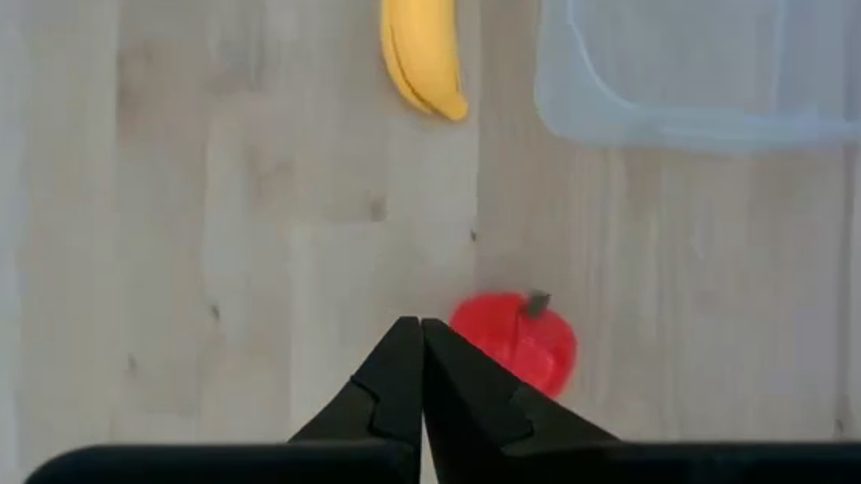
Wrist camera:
After rotating the image 360 degrees, does the banana appear to the left of the tupperware? -> yes
With 12 o'clock as straight ahead, which is closer to the direction of the tupperware for a viewer in front of the camera looking back at it: 3 o'clock or 9 o'clock? -> 9 o'clock
Treating the image as a 2D array with row 0 at the bottom, is the red fruit at [516, 341] in a higher-numbered row than the tupperware? -> no
